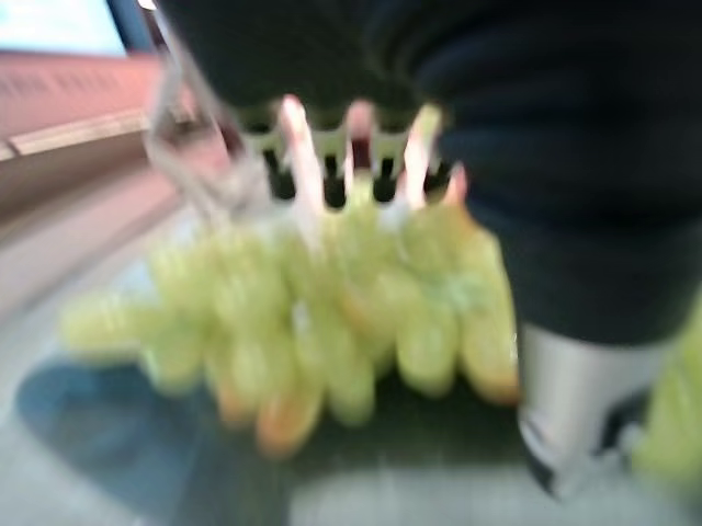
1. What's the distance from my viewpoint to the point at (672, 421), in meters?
0.091 meters
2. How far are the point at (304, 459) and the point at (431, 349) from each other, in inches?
2.3 inches
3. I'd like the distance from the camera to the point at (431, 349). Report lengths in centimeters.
11.2 centimeters
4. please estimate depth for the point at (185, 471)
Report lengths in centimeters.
12.7 centimeters
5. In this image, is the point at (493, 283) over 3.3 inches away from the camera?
yes
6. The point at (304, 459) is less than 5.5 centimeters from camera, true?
no
